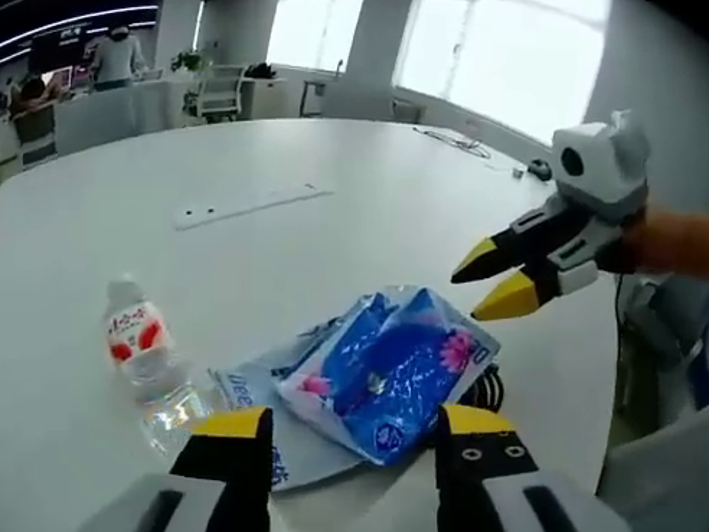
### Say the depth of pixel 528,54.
1652 mm

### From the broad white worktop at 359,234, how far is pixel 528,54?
2435 mm

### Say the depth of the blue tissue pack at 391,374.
209 mm

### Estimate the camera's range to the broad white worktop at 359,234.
439 mm

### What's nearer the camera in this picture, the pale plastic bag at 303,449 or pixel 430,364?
the pale plastic bag at 303,449

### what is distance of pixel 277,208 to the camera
452 mm

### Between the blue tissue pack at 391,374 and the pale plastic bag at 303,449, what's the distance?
83 mm

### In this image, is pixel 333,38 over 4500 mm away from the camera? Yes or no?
no

